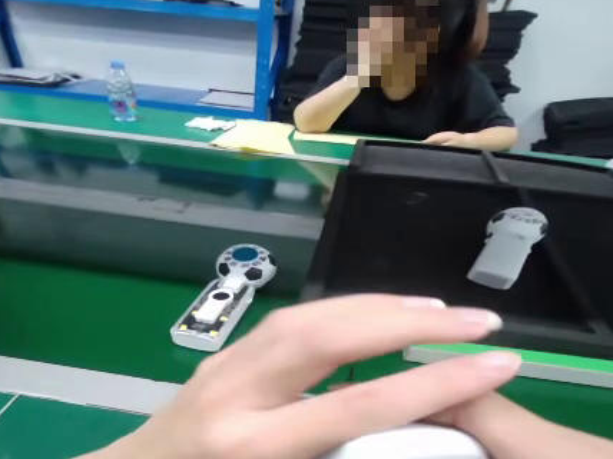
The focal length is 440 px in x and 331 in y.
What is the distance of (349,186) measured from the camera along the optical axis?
0.720 metres

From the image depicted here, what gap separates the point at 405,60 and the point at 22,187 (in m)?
0.916

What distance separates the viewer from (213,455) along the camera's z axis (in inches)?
3.91

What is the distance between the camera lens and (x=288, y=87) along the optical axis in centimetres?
303.4

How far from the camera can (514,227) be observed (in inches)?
21.73

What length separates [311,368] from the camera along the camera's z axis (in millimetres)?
111

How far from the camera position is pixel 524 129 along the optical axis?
3.177 metres

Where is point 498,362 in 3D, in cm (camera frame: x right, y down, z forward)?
(5.0, 4.5, 10.9)

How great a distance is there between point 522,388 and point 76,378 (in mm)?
389

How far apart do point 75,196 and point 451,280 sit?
0.594 metres

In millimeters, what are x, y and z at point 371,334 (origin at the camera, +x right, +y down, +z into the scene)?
(17, 37, 113)

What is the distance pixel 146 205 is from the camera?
71.7cm

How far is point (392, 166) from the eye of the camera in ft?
2.926

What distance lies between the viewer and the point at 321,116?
1.287 m

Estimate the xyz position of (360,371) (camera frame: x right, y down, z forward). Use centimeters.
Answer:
(5.0, 16.8, 37.7)
